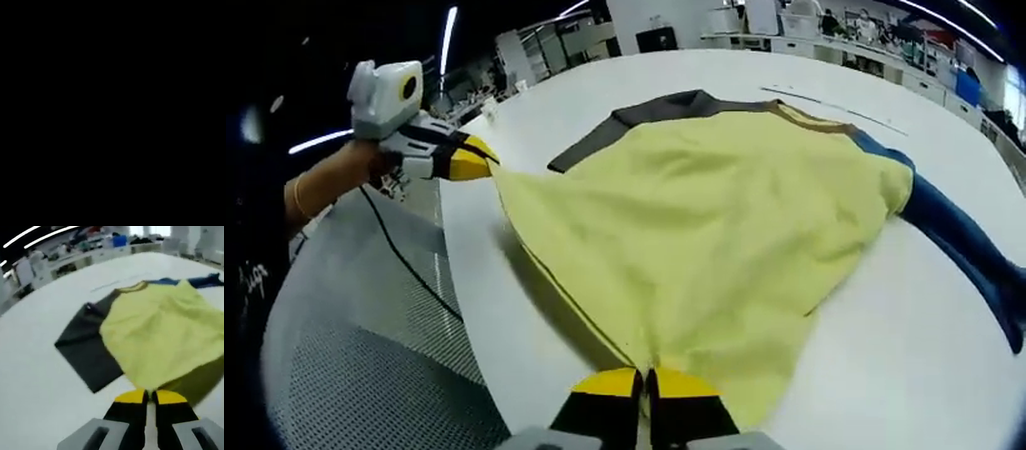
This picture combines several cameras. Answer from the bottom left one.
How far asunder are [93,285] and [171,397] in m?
0.551

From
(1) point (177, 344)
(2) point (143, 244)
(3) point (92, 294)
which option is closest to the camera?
(1) point (177, 344)

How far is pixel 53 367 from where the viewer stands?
25.5 centimetres

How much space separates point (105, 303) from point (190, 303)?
9.62 inches

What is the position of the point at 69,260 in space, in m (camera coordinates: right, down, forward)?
(-0.921, -1.421, 2.043)

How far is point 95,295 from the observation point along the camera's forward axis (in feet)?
1.484

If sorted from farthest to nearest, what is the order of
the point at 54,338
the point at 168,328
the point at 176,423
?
the point at 54,338 → the point at 168,328 → the point at 176,423

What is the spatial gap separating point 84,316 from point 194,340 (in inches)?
10.55

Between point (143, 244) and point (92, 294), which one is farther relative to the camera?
point (143, 244)

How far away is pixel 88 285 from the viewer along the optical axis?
555 mm

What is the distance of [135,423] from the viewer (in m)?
0.063

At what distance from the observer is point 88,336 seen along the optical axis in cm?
28.8

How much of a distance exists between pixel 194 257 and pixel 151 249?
4.329 feet

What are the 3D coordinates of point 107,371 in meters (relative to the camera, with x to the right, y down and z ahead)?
(-0.008, 0.058, 0.215)

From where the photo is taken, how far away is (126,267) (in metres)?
0.672

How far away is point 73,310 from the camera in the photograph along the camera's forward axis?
1.365 feet

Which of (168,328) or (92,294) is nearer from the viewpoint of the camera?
(168,328)

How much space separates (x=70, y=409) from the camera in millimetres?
182

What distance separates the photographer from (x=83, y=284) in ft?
1.940

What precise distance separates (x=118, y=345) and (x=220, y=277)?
0.625m

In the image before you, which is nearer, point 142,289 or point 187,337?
point 187,337

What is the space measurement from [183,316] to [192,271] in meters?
0.447

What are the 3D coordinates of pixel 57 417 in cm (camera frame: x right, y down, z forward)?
(-10.3, 13.1, 17.5)
